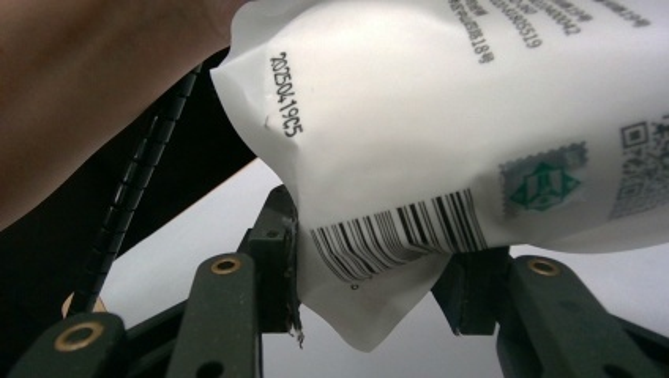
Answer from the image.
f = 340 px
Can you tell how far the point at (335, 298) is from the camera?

8.4cm.

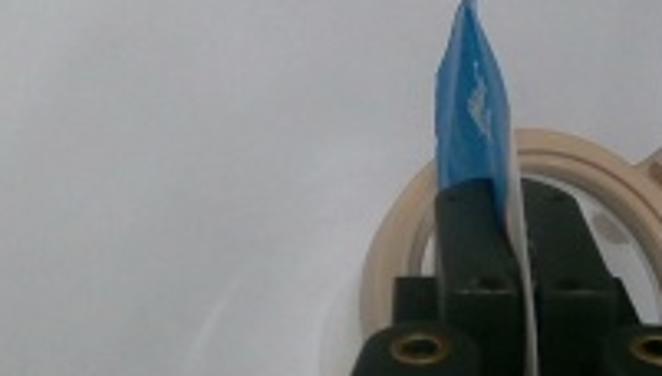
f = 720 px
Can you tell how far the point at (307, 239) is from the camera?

24.3cm.

